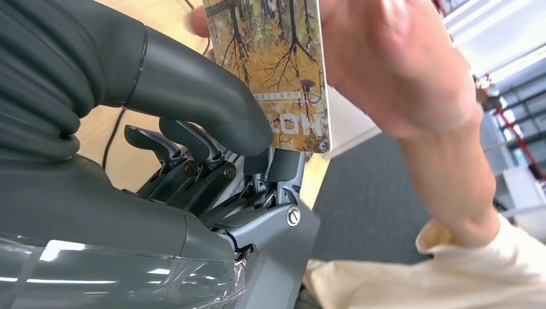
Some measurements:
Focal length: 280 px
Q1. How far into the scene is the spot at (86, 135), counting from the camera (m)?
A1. Somewhere near 0.415m.

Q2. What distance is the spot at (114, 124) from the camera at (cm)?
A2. 44.7cm or so.

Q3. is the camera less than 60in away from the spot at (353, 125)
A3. Yes

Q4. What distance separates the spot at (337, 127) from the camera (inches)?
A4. Somewhere near 27.1in.

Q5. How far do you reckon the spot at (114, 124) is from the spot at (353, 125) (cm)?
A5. Around 50.2cm.

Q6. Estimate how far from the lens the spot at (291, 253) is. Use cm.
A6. Estimated at 57.3cm.

